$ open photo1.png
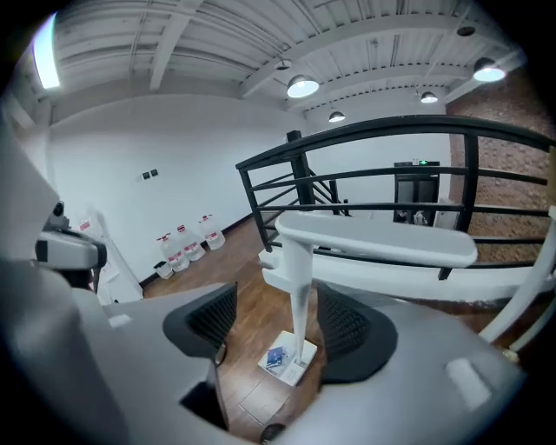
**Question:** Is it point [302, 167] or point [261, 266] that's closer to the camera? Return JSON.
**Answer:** {"result": "point [261, 266]"}

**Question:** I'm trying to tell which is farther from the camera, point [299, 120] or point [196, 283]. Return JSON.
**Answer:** {"result": "point [299, 120]"}

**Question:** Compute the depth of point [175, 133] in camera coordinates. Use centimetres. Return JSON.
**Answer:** {"result_cm": 155}

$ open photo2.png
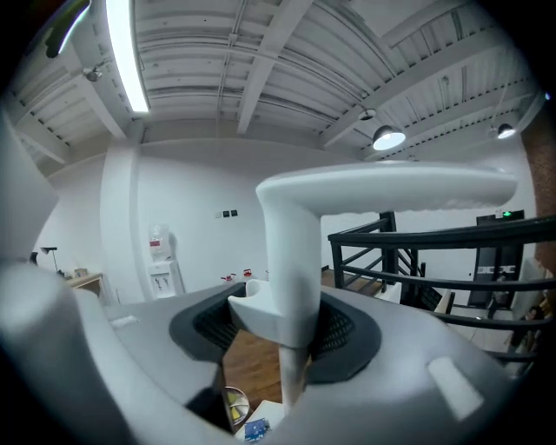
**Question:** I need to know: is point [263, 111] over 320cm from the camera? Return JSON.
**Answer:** {"result": false}

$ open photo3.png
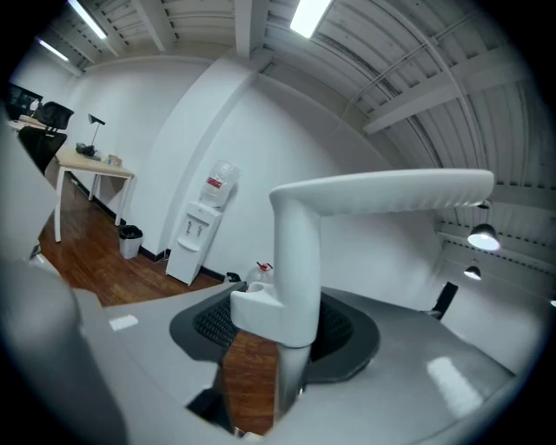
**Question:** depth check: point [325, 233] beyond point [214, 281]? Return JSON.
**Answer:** {"result": true}

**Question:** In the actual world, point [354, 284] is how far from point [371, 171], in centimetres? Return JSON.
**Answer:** {"result_cm": 190}

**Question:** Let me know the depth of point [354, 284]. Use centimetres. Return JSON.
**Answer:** {"result_cm": 197}

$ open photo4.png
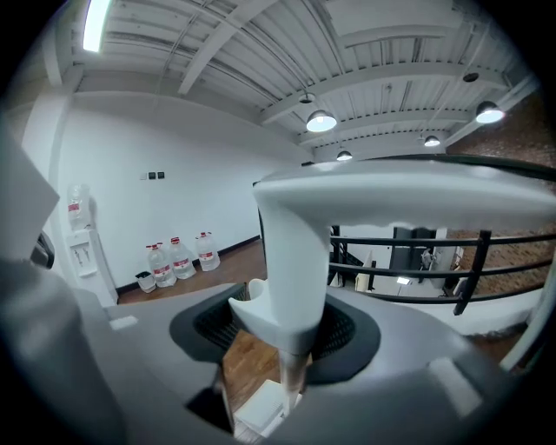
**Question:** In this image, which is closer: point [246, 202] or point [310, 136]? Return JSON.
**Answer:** {"result": "point [246, 202]"}

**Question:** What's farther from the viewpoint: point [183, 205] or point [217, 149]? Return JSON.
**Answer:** {"result": "point [217, 149]"}

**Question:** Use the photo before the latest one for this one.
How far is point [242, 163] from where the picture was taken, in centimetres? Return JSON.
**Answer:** {"result_cm": 142}

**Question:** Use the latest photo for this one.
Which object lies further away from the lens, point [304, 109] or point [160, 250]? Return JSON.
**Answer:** {"result": "point [304, 109]"}

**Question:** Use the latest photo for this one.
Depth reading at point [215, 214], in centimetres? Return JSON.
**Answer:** {"result_cm": 211}

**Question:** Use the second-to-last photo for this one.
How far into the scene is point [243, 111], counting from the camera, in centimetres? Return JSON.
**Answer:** {"result_cm": 131}

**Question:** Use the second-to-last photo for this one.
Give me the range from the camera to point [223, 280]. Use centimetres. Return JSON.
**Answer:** {"result_cm": 155}

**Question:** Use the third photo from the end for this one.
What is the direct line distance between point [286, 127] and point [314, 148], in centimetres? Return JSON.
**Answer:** {"result_cm": 75}

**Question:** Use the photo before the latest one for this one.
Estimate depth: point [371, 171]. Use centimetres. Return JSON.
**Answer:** {"result_cm": 166}

